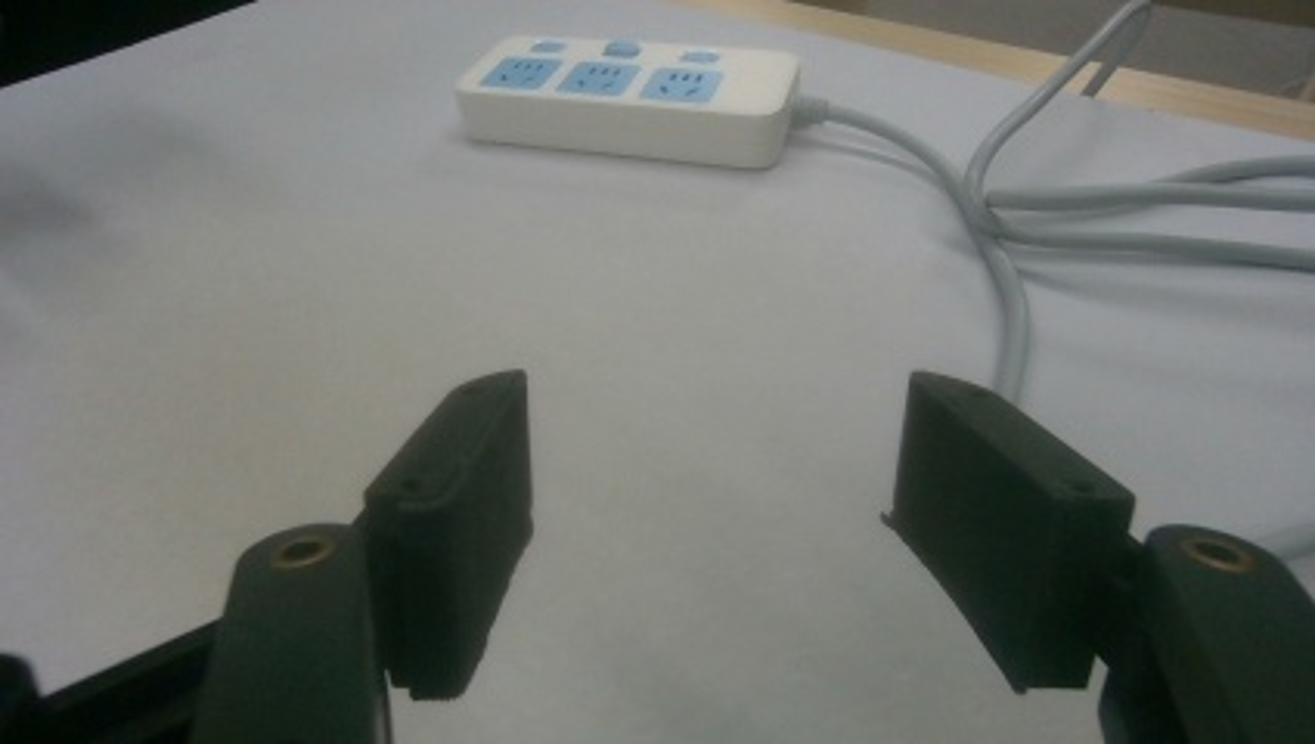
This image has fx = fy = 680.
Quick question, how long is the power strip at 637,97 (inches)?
~6.4 inches
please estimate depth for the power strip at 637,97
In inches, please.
~12.4 inches
